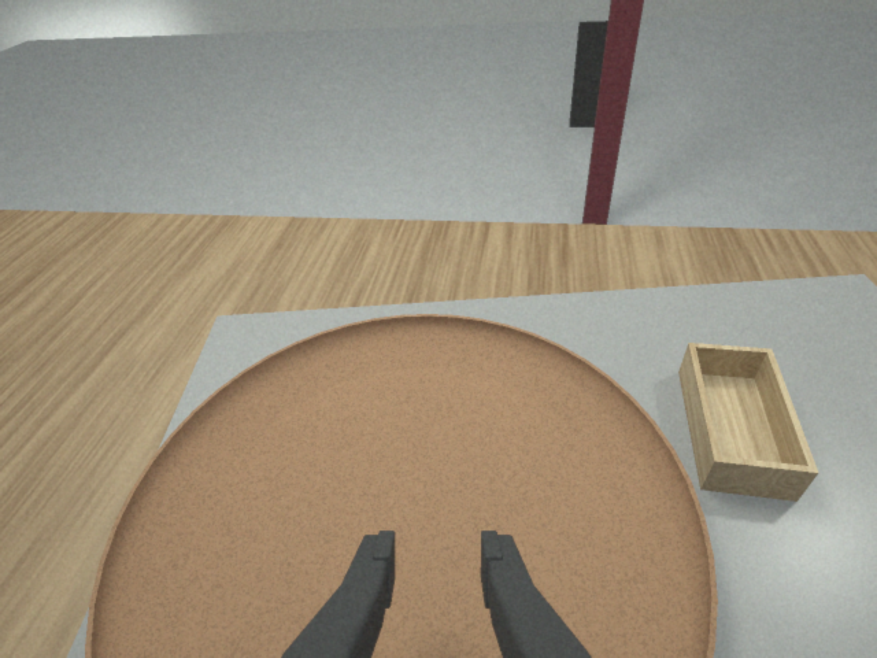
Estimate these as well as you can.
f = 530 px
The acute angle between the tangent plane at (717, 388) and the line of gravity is 90 deg.
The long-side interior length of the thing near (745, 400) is 2.4 in.
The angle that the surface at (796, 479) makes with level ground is 90 deg.
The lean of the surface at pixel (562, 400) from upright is 74 deg.
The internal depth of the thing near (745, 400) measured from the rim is 0.7 in.
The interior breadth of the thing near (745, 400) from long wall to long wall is 1.2 in.
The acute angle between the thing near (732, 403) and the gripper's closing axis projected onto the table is 79 deg.
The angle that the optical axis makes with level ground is 42 deg.
